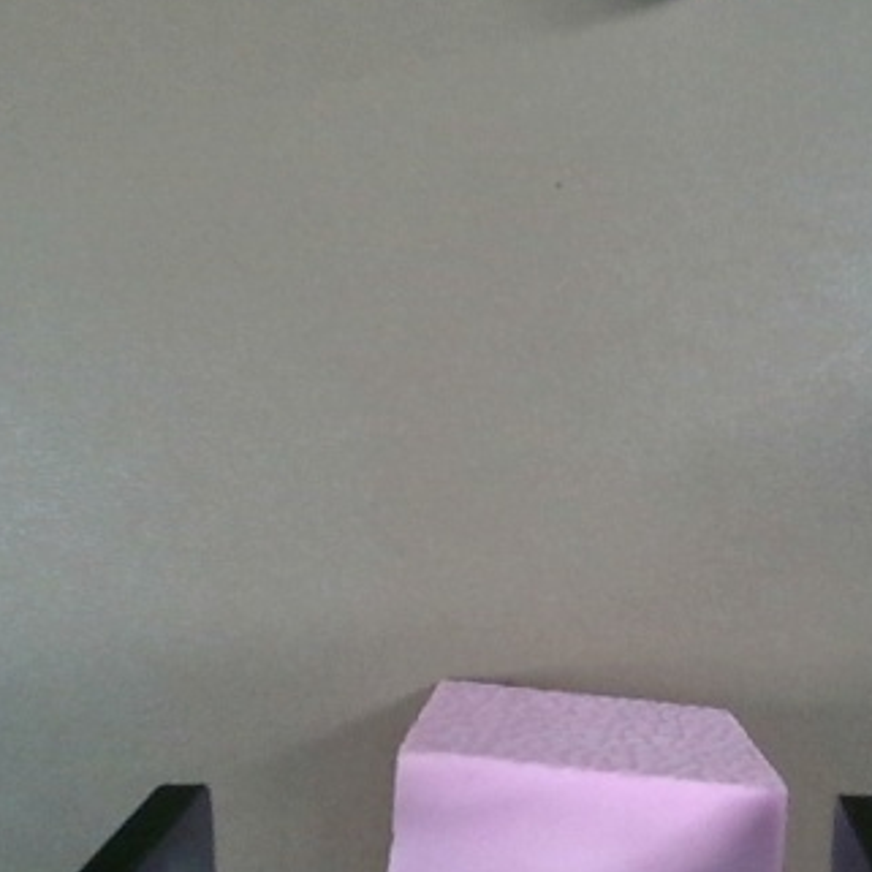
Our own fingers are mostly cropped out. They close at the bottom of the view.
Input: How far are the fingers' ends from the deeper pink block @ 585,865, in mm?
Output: 15 mm
